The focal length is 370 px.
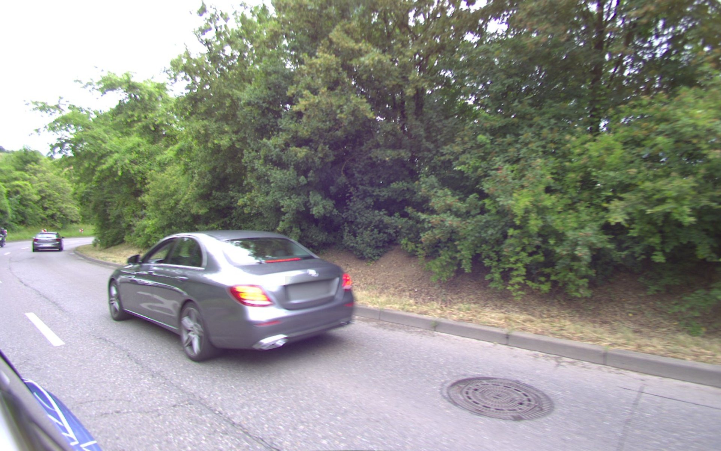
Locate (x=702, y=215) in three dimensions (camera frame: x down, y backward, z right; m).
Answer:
(-0.09, -4.00, 3.71)

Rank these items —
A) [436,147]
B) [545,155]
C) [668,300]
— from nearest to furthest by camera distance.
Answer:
[668,300]
[545,155]
[436,147]

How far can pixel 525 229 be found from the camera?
20.4 ft

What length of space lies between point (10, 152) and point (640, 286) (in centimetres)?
8417

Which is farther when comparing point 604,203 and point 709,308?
point 604,203

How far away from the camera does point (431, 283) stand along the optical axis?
822 centimetres

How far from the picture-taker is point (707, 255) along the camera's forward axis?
522 cm

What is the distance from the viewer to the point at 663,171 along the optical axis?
469cm

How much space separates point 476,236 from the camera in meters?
6.48

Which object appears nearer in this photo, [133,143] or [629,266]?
[629,266]

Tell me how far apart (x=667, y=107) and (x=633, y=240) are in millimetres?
2063

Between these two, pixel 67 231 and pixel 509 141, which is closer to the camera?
pixel 509 141

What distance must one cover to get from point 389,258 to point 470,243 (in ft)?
9.48

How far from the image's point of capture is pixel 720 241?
447 cm

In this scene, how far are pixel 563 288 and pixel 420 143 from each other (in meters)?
5.12

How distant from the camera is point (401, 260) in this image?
867 centimetres

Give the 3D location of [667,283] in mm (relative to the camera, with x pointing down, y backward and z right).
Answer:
(810, -5217, 4345)

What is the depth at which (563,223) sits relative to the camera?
538 cm

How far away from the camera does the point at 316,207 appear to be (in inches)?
350

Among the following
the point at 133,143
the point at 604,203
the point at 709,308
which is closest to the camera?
the point at 709,308

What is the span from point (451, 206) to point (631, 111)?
115 inches

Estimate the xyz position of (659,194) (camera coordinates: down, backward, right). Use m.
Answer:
(-0.35, -4.58, 3.73)

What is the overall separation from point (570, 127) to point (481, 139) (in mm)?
1649
